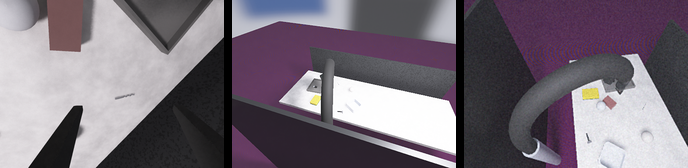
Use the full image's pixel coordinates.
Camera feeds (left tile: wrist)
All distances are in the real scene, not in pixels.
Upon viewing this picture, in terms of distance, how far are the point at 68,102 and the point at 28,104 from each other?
0.238 ft

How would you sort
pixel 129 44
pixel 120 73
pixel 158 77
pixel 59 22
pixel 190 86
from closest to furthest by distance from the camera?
pixel 59 22 → pixel 129 44 → pixel 120 73 → pixel 158 77 → pixel 190 86

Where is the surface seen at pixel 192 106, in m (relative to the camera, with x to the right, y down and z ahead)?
(0.273, 0.076, 0.449)

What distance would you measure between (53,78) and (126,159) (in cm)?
44.4

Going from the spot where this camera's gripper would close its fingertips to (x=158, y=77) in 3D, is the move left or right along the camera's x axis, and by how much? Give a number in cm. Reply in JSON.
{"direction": "right", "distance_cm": 10.9}

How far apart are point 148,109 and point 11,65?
0.345 m

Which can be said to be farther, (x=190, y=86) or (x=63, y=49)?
(x=190, y=86)

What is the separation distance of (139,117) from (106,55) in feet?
0.749

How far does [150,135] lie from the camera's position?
50.0cm

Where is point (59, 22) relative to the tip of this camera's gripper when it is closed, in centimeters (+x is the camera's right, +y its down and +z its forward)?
(-8.2, -10.0, 8.4)

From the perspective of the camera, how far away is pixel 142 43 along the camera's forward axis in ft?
0.911

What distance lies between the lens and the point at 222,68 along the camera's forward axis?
441 millimetres

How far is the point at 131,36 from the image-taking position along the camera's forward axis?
10.31 inches

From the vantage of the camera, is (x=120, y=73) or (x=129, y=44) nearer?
(x=129, y=44)

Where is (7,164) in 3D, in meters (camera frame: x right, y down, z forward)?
(-0.241, 0.186, 0.304)

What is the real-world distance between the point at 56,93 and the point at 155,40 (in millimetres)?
223

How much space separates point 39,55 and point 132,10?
0.169 m

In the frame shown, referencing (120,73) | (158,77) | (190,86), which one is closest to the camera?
(120,73)

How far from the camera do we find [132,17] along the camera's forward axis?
230 mm

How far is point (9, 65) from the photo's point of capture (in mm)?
210

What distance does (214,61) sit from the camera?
0.470 metres

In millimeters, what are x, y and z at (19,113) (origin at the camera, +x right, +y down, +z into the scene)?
(-180, 57, 254)

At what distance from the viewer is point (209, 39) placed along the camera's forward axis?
0.344m

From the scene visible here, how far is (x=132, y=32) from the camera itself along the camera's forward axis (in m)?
0.258

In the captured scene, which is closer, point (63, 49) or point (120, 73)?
point (63, 49)

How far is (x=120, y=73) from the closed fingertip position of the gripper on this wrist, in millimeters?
206
